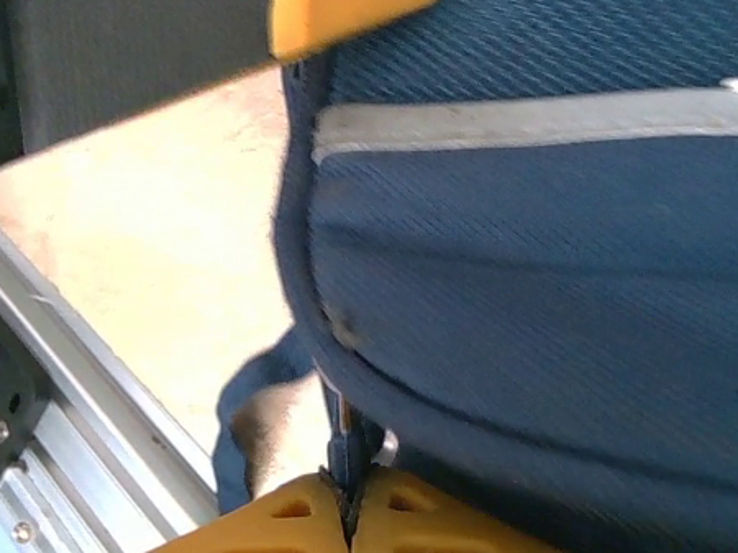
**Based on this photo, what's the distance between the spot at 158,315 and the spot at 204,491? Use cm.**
A straight line from the spot at 158,315 to the spot at 204,491 would be 7.7 cm long.

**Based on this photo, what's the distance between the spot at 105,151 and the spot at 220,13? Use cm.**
A straight line from the spot at 105,151 to the spot at 220,13 would be 24.2 cm long.

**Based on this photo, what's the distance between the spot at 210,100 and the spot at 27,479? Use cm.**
A straight line from the spot at 210,100 to the spot at 27,479 would be 20.7 cm long.

